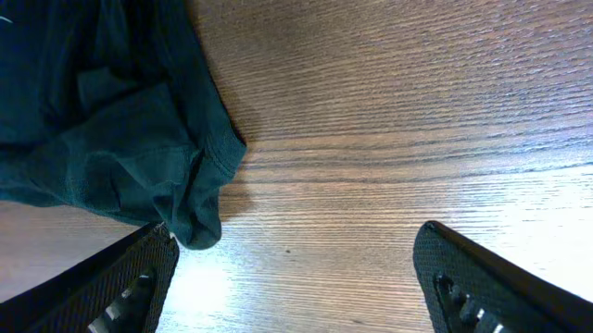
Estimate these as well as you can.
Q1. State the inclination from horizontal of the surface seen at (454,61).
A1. 0°

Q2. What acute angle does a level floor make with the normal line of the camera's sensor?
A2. 66°

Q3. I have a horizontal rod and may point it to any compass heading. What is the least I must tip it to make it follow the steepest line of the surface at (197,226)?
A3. 30°

